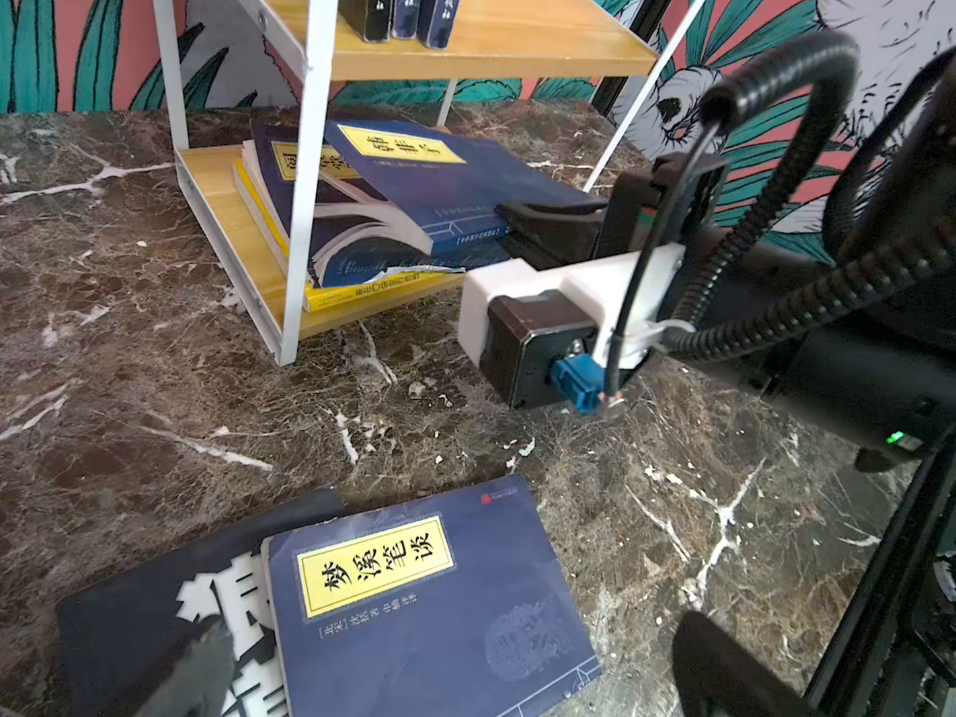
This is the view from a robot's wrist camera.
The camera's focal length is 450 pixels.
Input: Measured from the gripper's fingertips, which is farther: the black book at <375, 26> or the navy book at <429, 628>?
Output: the black book
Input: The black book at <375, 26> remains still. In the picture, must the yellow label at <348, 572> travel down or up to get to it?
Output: up
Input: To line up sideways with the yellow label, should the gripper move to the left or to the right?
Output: left
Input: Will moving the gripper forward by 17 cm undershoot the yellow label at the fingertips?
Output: no
